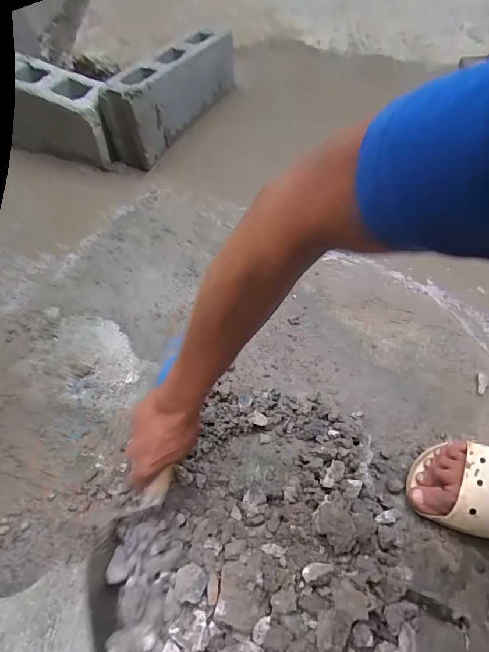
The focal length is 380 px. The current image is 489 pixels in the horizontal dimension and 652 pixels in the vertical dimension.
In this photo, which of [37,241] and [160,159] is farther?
[160,159]

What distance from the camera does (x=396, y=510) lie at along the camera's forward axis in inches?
19.33

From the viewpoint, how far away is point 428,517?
0.48m

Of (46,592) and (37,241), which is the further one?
(37,241)

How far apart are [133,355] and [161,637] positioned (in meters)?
0.38

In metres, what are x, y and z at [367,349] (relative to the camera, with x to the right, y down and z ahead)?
(0.196, 0.038, 0.609)

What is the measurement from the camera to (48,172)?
0.89m

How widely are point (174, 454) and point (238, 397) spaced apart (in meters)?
0.17

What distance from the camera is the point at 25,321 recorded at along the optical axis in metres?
0.69

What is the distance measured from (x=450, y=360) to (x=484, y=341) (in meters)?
0.07

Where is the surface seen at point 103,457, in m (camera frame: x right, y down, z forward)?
(-0.202, 0.189, 0.549)

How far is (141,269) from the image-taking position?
738mm

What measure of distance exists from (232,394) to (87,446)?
8.83 inches

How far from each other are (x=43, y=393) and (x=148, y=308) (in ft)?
0.71

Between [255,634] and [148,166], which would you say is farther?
[148,166]

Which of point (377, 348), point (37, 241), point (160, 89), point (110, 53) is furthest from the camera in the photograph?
point (110, 53)

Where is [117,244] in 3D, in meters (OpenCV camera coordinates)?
(-0.261, -0.168, 0.787)

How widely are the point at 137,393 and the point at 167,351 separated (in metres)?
0.09

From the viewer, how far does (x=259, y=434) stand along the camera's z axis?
1.813 ft

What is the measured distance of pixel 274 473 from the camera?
0.53 m

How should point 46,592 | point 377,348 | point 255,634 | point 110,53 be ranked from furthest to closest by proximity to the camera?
point 110,53 > point 377,348 > point 46,592 > point 255,634

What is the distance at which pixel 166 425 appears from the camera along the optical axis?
40.7 cm

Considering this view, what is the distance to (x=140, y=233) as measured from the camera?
805 mm
